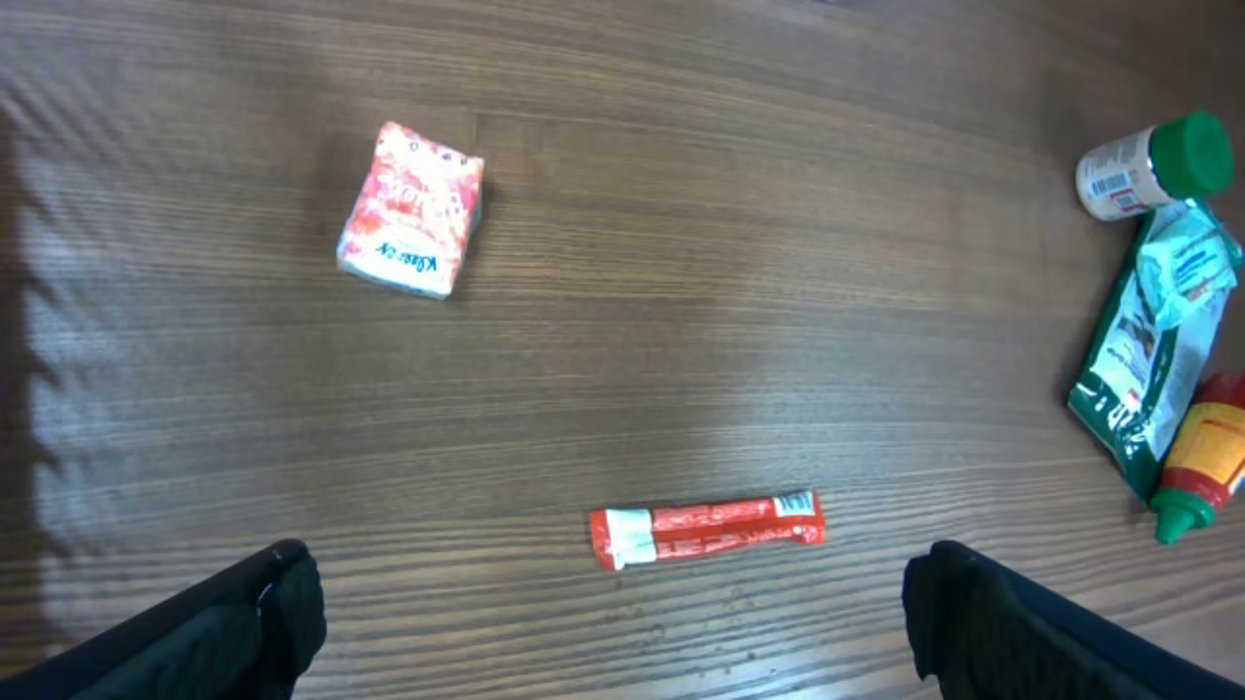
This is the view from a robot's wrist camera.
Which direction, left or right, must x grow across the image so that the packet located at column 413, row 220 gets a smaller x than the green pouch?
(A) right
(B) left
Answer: (A)
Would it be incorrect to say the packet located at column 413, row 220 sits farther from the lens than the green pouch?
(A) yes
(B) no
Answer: (A)
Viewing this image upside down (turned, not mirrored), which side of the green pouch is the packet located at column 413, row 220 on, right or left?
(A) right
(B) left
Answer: (A)
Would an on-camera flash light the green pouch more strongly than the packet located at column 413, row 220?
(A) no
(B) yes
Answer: (A)
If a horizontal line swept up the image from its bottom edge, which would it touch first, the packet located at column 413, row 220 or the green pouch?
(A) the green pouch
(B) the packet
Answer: (A)
